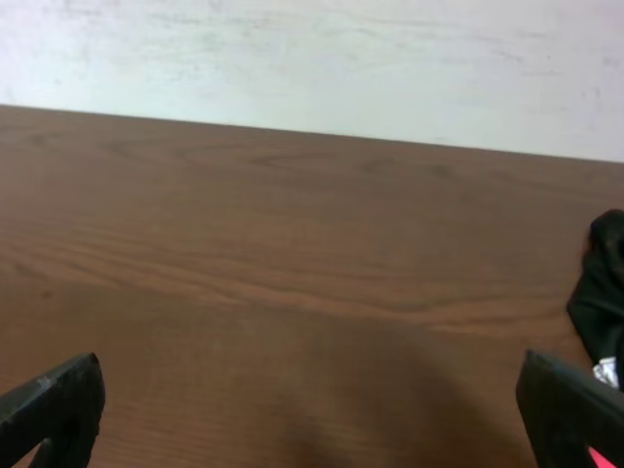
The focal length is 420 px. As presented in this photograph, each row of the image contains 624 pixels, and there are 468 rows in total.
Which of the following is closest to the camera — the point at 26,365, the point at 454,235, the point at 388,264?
the point at 26,365

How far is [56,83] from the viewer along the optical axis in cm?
61.9

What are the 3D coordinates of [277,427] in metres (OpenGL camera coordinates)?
(-0.021, -0.117, -0.254)

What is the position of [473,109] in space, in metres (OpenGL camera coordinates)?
(0.217, 0.167, -0.566)

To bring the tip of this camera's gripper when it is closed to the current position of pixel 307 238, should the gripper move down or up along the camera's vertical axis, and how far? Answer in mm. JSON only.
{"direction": "up", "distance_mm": 30}

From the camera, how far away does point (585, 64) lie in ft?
1.697

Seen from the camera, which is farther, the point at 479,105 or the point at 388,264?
the point at 479,105

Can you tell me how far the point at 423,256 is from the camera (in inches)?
15.54

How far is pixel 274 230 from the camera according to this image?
0.415 metres

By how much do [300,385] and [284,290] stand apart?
0.090 m

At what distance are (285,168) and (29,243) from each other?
28.2 cm

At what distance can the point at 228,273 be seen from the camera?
36.2 cm

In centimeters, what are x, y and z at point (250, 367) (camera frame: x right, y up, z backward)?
(-4.2, -9.1, -28.7)

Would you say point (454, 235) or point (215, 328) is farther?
point (454, 235)

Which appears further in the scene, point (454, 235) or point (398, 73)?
point (398, 73)

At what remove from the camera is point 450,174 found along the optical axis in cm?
53.2

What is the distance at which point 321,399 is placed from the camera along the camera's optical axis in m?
0.270

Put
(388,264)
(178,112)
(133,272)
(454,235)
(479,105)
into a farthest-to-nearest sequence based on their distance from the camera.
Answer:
(178,112)
(479,105)
(454,235)
(388,264)
(133,272)

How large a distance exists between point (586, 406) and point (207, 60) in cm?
59.8

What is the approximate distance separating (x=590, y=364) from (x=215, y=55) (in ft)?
1.775

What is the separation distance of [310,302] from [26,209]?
12.24 inches

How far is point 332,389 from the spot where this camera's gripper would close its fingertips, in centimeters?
19.4

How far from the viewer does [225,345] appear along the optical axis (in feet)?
0.989

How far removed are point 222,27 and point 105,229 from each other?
12.29 inches

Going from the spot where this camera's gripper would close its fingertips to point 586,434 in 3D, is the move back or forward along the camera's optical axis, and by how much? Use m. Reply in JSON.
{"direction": "back", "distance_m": 0.024}

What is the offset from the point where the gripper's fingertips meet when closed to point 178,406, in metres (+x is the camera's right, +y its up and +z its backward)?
(-0.082, -0.073, -0.167)

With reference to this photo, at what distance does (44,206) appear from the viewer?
0.431 metres
